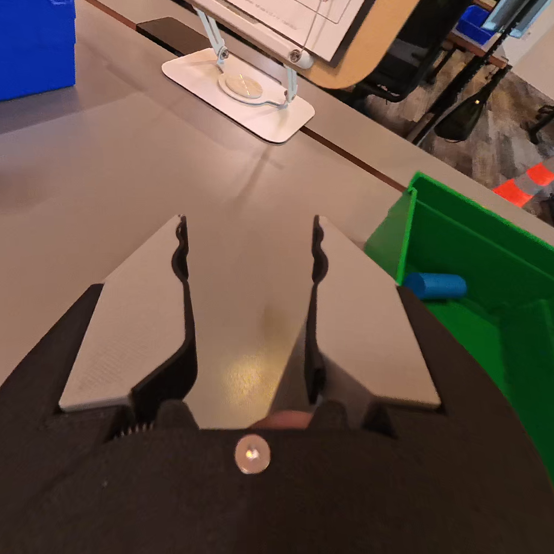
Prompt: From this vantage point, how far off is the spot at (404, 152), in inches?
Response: 21.6

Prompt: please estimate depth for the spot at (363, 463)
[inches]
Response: 2.1

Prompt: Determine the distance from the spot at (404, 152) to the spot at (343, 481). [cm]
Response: 60.3

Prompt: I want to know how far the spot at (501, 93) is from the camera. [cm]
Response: 408.4

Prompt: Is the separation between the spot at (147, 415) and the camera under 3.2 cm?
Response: nope

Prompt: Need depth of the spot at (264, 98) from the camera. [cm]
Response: 46.2

